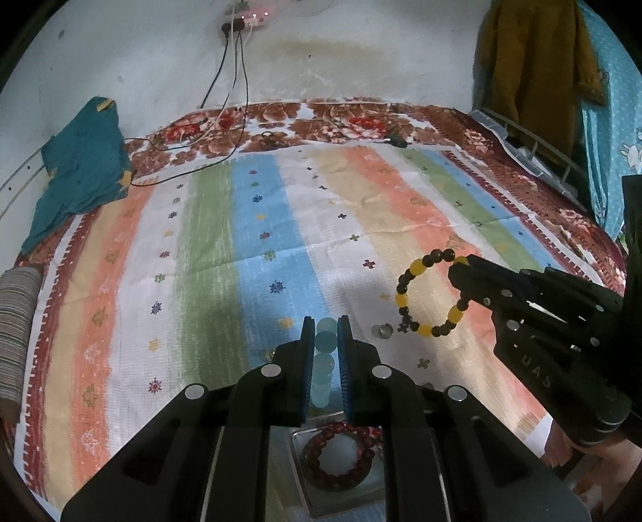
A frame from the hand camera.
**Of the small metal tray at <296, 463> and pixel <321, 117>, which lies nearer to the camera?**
the small metal tray at <296, 463>

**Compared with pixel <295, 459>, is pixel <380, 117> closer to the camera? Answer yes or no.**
no

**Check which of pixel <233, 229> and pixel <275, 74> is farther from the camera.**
pixel <275, 74>

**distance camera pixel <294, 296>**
33.5 cm

